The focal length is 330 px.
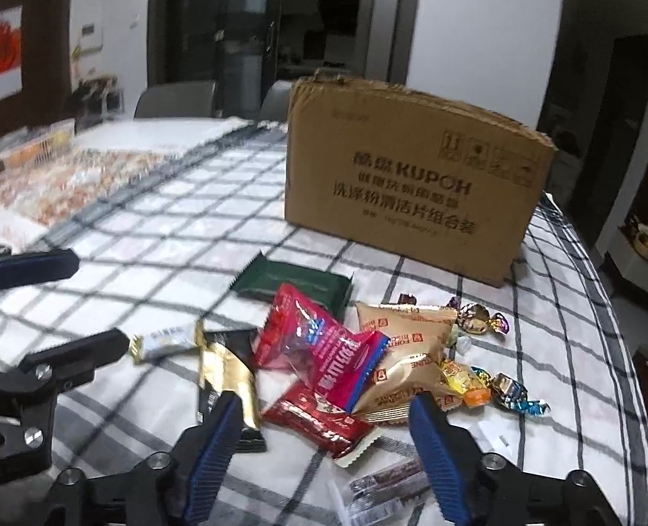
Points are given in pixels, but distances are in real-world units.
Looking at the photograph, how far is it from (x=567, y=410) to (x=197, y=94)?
1.086 metres

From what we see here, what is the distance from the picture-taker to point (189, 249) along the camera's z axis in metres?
0.303

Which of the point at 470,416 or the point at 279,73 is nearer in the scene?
the point at 470,416

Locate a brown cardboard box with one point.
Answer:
(412, 165)

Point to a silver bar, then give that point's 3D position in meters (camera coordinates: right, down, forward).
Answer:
(385, 490), at (0.030, 0.109, 0.130)

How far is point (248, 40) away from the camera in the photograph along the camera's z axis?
57.61 inches

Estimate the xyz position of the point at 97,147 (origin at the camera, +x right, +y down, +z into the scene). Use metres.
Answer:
(-0.588, -0.329, 0.677)

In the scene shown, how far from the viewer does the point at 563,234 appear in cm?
44.3

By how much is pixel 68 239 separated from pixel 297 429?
361mm

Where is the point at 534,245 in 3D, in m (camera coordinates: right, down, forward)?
(0.287, -0.033, 0.385)

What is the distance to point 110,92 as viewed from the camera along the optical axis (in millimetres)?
1672

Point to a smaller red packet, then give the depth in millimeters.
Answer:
(321, 418), 158 millimeters

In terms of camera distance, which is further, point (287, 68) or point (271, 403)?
point (287, 68)

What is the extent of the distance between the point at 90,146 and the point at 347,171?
0.818 m

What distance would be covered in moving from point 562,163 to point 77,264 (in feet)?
12.095

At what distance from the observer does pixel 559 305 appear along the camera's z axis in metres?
0.283

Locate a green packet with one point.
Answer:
(295, 282)

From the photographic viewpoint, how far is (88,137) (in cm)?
80.2

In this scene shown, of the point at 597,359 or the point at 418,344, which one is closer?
the point at 418,344

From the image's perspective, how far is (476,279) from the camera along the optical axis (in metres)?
0.298

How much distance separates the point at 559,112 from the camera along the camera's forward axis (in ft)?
8.336
